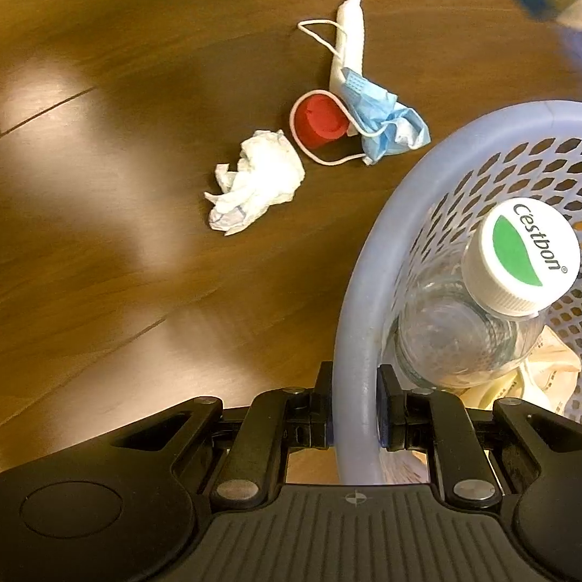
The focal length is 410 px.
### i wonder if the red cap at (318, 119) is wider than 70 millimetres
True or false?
false

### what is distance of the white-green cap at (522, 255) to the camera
Approximately 98 millimetres.

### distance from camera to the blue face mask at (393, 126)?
About 248 millimetres.

